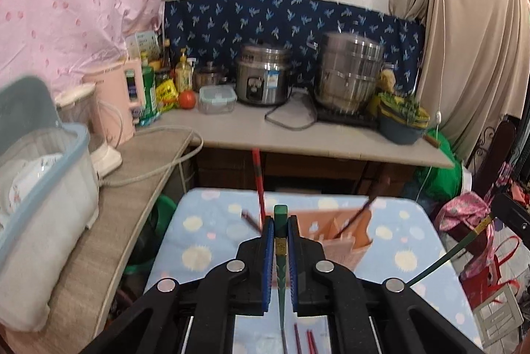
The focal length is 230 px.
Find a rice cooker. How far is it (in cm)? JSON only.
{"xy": [263, 75], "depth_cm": 87.8}
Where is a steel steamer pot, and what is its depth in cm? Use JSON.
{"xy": [350, 71], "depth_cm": 79.7}
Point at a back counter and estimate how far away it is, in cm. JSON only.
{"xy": [317, 141], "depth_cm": 78.0}
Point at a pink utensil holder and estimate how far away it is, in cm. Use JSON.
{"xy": [348, 232], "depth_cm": 39.0}
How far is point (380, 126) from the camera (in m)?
0.903
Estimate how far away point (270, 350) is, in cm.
27.2
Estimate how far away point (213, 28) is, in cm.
100.7
